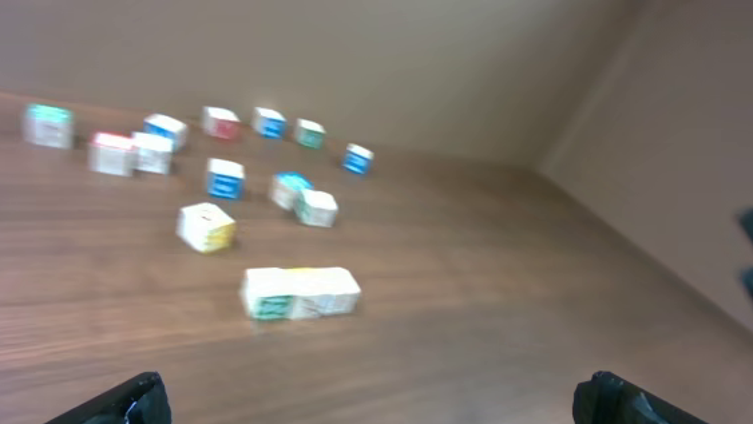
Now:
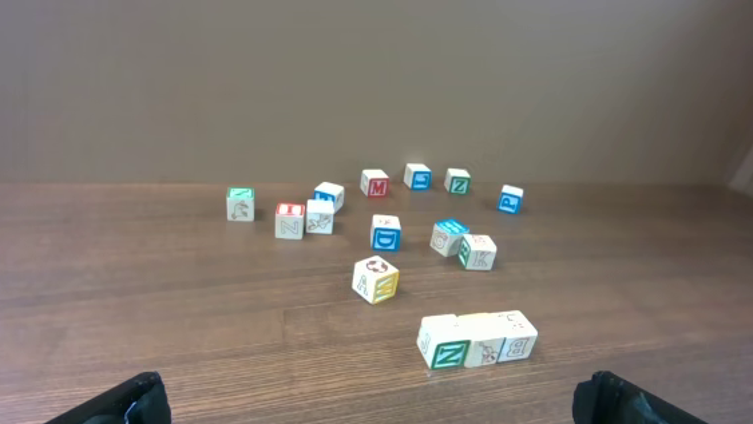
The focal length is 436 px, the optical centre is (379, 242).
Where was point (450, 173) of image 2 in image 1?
[302, 124]
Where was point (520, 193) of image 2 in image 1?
[369, 154]
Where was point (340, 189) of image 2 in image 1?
[181, 125]
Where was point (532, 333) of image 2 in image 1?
[355, 290]
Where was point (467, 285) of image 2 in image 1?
[303, 240]
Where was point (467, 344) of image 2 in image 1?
[291, 298]
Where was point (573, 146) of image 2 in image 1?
[421, 116]
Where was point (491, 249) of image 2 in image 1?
[331, 207]
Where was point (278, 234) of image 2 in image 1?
[95, 167]
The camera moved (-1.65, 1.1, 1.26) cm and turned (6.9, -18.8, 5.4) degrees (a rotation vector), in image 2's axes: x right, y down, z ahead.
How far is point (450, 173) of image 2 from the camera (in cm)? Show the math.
In image 1: (302, 124)
Lens distortion: small
Corrected for the turn = (302, 124) rotated by (-6.9, 18.8, -5.4) degrees = (438, 181)
Disparity in x = 438 - 450 = -12 px
Pixels from centre = 438 - 379 = 59 px
Depth = (focal length · move right - pixels from centre · move ahead) / disparity = (436 · (-1.65) - 59 · 1.26) / (-12) = (-719.4 - 74.34) / (-12) = -793.74 / (-12) = 66.1 cm
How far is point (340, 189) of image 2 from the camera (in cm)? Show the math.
In image 1: (181, 125)
Lens distortion: small
Corrected for the turn = (181, 125) rotated by (-6.9, 18.8, -5.4) degrees = (332, 198)
Disparity in y = 198 - 189 = 9 px, too small to triangulate
Depth ≈ 55.0 cm
